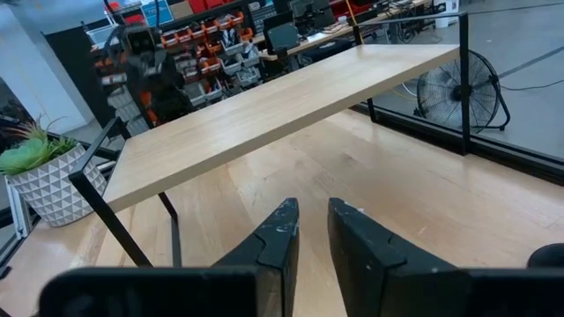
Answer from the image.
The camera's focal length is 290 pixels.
distance, fingertips to the black frame rail seen at x=77, y=177 ... 21 cm
